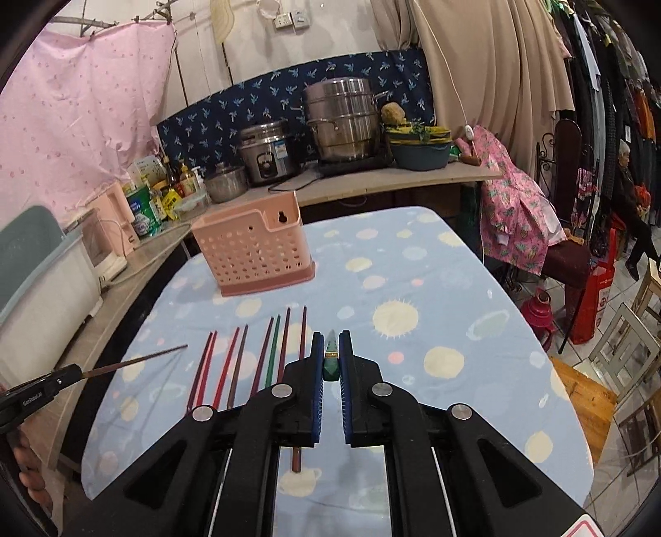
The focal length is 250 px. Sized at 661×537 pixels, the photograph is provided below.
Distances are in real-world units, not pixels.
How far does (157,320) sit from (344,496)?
48.3cm

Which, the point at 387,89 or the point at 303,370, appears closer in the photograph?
the point at 303,370

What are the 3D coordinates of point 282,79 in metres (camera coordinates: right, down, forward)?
(-0.236, -0.950, 0.937)

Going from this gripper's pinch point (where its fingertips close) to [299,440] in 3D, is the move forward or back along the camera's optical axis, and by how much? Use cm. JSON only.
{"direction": "back", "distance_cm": 7.1}

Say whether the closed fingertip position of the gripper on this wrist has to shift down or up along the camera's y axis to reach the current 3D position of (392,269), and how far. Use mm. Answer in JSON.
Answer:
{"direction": "up", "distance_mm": 49}

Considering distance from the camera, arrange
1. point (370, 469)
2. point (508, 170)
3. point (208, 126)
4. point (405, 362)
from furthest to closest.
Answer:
1. point (208, 126)
2. point (508, 170)
3. point (405, 362)
4. point (370, 469)

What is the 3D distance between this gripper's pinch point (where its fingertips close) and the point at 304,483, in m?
0.168

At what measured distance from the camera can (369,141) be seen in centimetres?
85.5

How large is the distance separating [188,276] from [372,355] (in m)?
0.501

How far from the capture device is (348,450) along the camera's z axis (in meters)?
0.206

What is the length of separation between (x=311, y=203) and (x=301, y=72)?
789 millimetres

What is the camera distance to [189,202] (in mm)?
843

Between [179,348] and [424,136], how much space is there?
2.832ft

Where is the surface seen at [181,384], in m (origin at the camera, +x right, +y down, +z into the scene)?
(-0.221, 0.156, 0.304)

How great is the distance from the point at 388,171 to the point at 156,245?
82.5 cm

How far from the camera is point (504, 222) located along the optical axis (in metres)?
0.790

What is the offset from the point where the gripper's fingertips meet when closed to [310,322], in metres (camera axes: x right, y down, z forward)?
(-0.032, 0.027, 0.232)

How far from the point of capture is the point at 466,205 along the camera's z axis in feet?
2.912

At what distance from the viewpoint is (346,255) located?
0.488 m

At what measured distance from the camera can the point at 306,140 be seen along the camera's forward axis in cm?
115.8

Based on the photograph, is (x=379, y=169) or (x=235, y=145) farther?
(x=235, y=145)

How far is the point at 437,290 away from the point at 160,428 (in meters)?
0.443

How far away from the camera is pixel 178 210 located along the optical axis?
83.3 cm

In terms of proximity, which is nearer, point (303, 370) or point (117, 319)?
point (303, 370)

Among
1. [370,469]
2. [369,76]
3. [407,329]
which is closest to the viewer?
[370,469]

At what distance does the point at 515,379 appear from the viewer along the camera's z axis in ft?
0.696

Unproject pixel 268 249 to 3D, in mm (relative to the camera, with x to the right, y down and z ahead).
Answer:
(-105, -47, 413)
